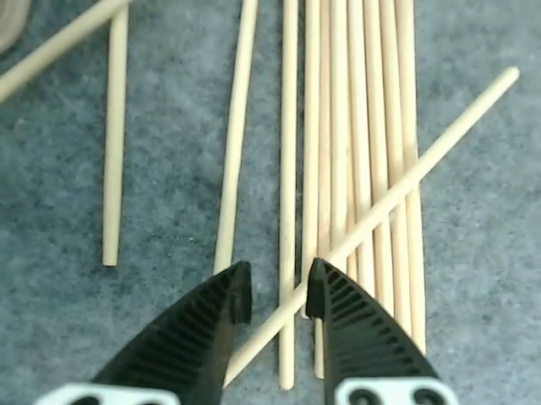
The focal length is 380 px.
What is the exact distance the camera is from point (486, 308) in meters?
0.160

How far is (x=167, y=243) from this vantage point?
15.4cm

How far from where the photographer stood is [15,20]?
5.62 inches

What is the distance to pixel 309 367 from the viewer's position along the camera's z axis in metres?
0.154

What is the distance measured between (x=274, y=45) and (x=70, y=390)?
14.4 cm

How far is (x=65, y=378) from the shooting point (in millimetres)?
144

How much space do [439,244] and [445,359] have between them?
47 mm

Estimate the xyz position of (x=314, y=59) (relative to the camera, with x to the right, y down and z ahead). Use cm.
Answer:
(1.4, -6.0, 16.1)

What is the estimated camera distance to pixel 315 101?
0.160 meters

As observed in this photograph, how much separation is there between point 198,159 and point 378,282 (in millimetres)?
90

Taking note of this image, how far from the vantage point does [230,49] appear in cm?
16.4

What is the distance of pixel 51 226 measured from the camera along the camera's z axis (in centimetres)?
15.1

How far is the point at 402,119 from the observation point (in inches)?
6.44

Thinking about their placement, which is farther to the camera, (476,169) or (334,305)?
(476,169)

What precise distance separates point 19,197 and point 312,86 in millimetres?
125

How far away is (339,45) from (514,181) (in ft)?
0.316

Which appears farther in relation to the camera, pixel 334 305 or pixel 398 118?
pixel 398 118

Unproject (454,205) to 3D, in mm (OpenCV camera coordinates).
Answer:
(74, 1, 164)

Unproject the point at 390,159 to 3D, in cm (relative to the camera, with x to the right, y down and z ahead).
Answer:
(4.6, -1.9, 16.2)

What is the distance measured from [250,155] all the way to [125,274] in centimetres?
6.9
